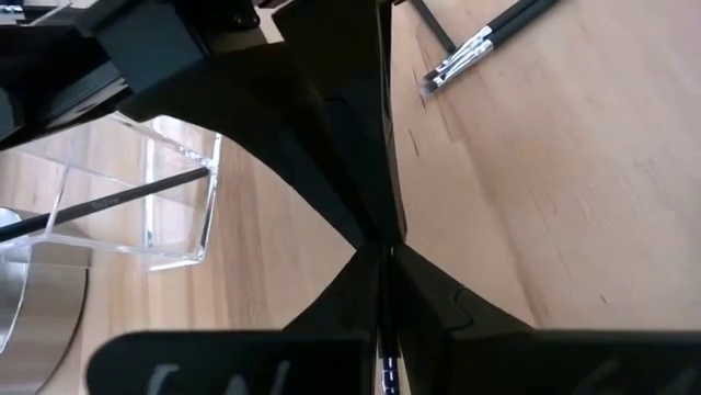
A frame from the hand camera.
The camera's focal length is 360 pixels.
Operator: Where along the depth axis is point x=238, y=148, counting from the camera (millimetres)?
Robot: Close to 212 millimetres.
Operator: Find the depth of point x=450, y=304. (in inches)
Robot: It's roughly 2.7 inches from the lens.
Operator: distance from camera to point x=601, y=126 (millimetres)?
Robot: Its depth is about 139 millimetres.
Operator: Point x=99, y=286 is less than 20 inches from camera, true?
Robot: Yes
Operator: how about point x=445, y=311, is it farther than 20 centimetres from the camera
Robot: No
